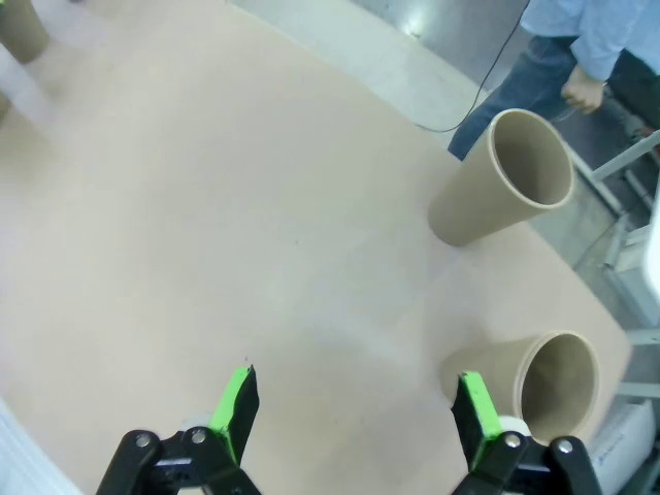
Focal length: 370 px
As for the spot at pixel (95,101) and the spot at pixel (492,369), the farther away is the spot at pixel (95,101).
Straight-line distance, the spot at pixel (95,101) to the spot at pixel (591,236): 192 cm.
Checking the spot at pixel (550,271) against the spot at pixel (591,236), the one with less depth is the spot at pixel (550,271).
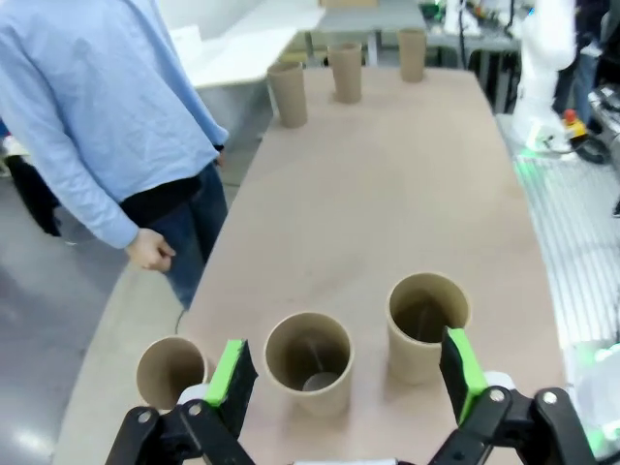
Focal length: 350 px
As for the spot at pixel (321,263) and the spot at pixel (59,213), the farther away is the spot at pixel (59,213).
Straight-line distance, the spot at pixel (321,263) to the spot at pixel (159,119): 44 cm.
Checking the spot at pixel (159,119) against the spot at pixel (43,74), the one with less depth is the spot at pixel (43,74).
